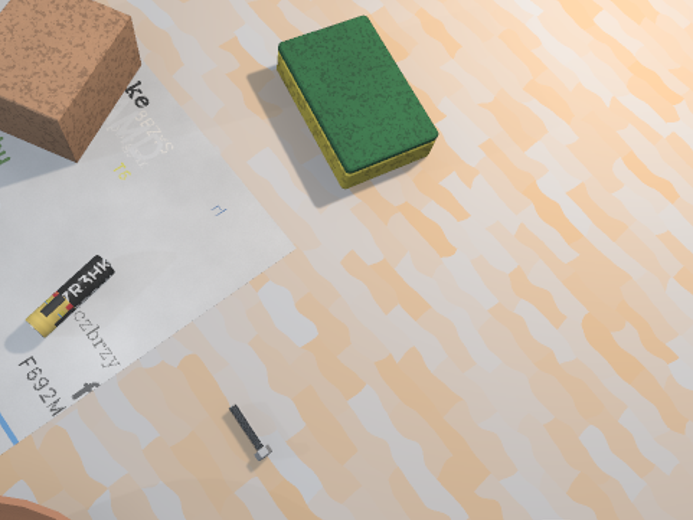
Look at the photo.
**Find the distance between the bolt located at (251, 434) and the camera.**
roughly 36.6 cm

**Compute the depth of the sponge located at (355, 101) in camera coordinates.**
roughly 42.1 cm

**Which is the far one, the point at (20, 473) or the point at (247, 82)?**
the point at (247, 82)

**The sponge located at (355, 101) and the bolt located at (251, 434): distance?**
roughly 20.3 cm

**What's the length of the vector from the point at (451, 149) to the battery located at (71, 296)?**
roughly 24.7 cm

